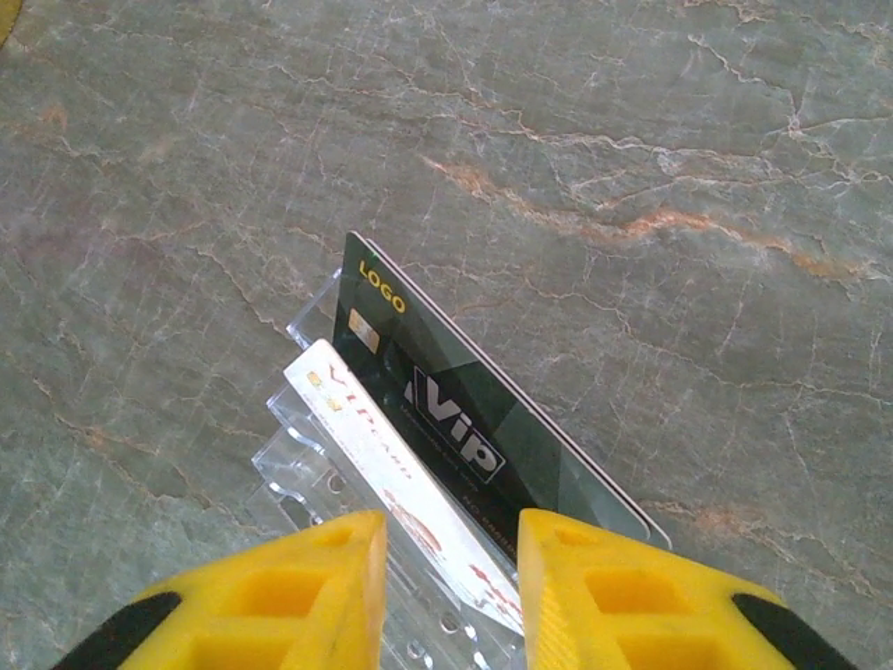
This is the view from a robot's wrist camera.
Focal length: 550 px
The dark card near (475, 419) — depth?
around 11.9 centimetres
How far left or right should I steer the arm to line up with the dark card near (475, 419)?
right 0.5 centimetres
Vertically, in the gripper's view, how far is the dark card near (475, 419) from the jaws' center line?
up 0.3 centimetres
